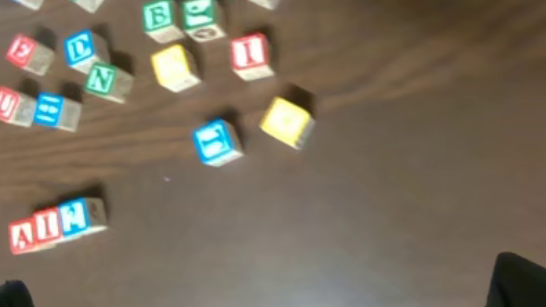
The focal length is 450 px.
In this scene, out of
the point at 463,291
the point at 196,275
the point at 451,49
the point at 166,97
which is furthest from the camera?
the point at 166,97

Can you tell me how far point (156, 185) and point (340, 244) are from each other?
18.0cm

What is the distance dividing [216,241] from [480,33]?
0.287 m

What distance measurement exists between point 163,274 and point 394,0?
0.324 metres

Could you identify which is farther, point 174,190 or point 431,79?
point 174,190

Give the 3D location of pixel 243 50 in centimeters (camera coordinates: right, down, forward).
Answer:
(-2.6, -9.0, 39.1)

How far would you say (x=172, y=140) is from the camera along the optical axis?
1.409ft

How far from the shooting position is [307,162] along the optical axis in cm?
39.7

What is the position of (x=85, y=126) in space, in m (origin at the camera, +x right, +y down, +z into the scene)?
(-0.195, -0.028, 0.454)

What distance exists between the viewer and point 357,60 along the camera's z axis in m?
0.398

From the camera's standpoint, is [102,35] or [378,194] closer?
[378,194]

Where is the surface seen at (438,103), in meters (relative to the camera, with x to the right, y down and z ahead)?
(0.137, -0.042, 0.378)

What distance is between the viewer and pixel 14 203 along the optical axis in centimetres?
46.3

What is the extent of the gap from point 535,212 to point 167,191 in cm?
30.8

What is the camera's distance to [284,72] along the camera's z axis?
412 mm

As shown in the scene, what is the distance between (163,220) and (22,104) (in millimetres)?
195

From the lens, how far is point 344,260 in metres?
0.380

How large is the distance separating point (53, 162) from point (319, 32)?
0.992ft

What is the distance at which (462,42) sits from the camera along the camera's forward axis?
379 millimetres

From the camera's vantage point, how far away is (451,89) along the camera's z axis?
14.85 inches

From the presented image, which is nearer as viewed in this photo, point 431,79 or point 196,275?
point 431,79

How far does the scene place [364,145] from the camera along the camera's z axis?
1.272 ft

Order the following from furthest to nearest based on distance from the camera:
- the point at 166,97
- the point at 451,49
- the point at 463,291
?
the point at 166,97, the point at 451,49, the point at 463,291
